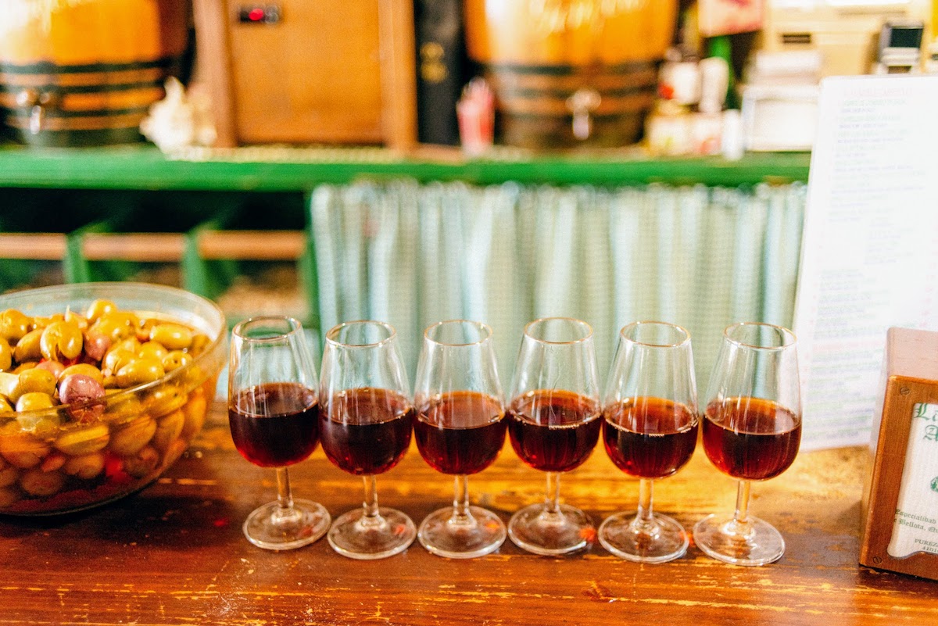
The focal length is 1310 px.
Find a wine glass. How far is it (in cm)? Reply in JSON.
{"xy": [750, 434], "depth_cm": 82.7}
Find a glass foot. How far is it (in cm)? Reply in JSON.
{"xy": [739, 541], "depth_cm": 86.5}
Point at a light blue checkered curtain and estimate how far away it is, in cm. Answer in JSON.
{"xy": [558, 259], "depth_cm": 165.8}
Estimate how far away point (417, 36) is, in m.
1.65
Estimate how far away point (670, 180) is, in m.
1.65
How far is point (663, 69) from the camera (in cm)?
167.7
